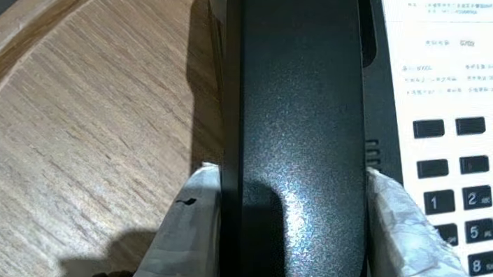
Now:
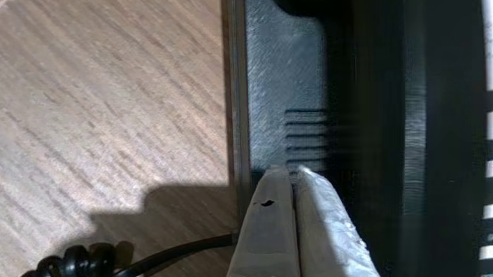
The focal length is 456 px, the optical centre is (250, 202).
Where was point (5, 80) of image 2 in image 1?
[31, 120]
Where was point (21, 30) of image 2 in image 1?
[44, 77]
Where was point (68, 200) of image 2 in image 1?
[90, 223]
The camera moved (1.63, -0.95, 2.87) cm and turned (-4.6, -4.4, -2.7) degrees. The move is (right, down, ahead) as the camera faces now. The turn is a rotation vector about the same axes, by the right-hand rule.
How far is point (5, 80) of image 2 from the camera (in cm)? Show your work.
Match in image 1: (31, 120)
Lens distortion: small
Corrected for the turn = (31, 120) rotated by (4.6, 4.4, 2.7) degrees = (74, 76)
Parallax in x = 74 - 5 = 69 px
Pixels from centre = 74 - 250 = -176 px
Depth = (focal length * move right - pixels from centre * move ahead) / parallax = (456 * 1.63 - (-176) * 2.87) / 69 = (743.28 - (-505.12)) / 69 = 1248.4 / 69 = 18.1 cm
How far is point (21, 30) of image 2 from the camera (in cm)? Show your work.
Match in image 1: (44, 77)
Lens distortion: small
Corrected for the turn = (44, 77) rotated by (4.6, 4.4, 2.7) degrees = (87, 32)
Parallax in x = 87 - 21 = 66 px
Pixels from centre = 87 - 250 = -163 px
Depth = (focal length * move right - pixels from centre * move ahead) / parallax = (456 * 1.63 - (-163) * 2.87) / 66 = (743.28 - (-467.81)) / 66 = 1211.09 / 66 = 18.3 cm
